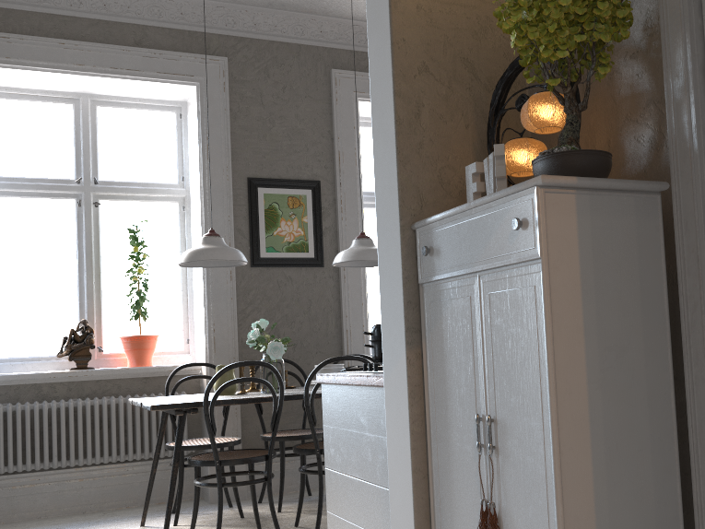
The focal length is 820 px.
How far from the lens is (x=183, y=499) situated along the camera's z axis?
5491 mm

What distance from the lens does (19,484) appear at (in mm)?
5167

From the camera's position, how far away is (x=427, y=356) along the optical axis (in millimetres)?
2267

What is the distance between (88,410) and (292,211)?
186cm

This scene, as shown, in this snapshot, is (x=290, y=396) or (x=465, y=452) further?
(x=290, y=396)

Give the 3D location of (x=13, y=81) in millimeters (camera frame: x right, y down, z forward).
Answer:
(-2152, -1163, 5487)

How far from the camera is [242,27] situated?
19.0 feet

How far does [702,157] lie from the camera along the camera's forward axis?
1.78m

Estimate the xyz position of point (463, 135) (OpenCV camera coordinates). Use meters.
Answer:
(0.33, -0.38, 2.43)

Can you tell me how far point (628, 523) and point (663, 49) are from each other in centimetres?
110

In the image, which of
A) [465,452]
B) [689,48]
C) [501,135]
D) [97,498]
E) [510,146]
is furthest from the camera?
[97,498]

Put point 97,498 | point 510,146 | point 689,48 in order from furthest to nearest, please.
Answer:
1. point 97,498
2. point 510,146
3. point 689,48

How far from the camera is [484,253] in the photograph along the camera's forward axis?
6.43 ft

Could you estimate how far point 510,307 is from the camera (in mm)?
1859

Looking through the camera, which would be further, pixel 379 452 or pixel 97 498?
pixel 97 498

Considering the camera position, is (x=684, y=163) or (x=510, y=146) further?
(x=510, y=146)

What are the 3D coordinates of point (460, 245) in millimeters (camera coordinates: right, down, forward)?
(275, -48, 2073)

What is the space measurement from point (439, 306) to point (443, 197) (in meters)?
0.36

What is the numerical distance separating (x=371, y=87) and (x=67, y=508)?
12.8ft

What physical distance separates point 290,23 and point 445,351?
4.25 m

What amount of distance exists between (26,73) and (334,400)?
3478 mm

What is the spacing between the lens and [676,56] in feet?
6.07

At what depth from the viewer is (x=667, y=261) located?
195 cm
